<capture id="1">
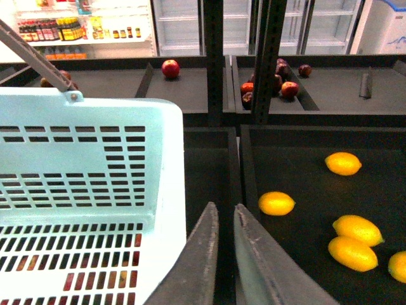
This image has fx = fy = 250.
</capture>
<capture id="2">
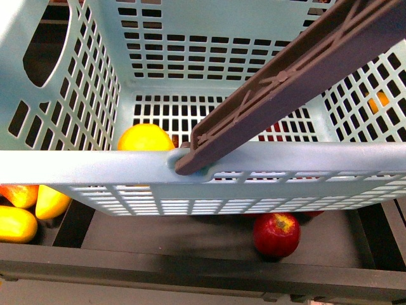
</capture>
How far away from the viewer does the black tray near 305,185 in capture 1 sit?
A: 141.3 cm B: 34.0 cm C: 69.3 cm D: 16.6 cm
C
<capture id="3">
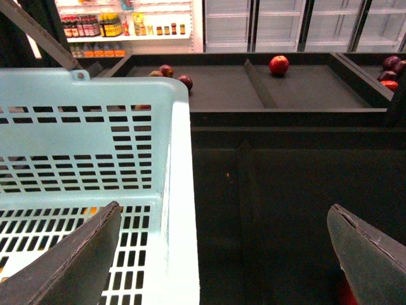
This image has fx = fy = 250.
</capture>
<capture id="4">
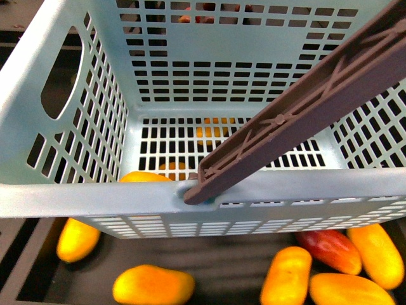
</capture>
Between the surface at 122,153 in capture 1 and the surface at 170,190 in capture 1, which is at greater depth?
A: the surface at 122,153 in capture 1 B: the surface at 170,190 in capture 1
A
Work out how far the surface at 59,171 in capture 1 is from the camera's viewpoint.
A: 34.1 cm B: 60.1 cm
A
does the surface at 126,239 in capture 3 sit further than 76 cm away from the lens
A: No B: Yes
A
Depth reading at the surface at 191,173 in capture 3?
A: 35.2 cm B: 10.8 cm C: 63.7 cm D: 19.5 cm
D
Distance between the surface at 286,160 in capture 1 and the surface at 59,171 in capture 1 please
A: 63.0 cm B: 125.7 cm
A
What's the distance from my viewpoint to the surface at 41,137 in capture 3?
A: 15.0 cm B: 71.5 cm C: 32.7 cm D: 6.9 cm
C
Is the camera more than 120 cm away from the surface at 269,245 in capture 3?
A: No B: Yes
A
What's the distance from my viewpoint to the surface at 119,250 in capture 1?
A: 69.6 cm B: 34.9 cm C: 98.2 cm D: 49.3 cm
B
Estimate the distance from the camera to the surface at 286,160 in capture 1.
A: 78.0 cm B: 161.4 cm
A
